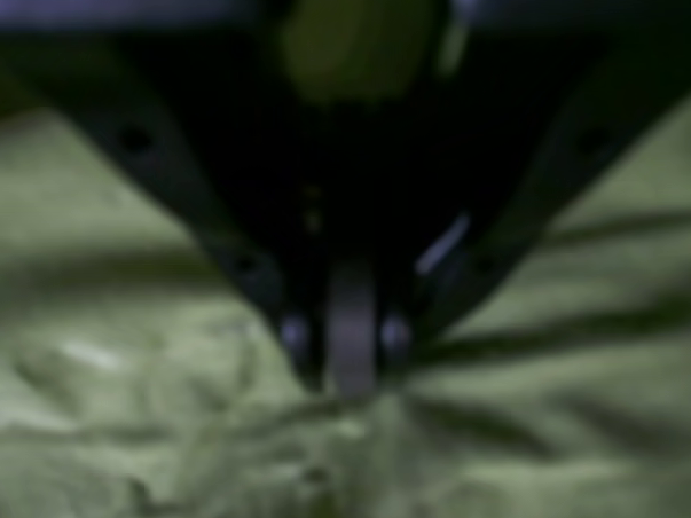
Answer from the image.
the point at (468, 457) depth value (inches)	4.1
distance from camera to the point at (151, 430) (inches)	4.5
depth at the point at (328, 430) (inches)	4.3
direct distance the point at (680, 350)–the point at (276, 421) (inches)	3.0
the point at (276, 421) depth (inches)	4.4
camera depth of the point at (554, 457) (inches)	4.1
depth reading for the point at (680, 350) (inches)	4.2
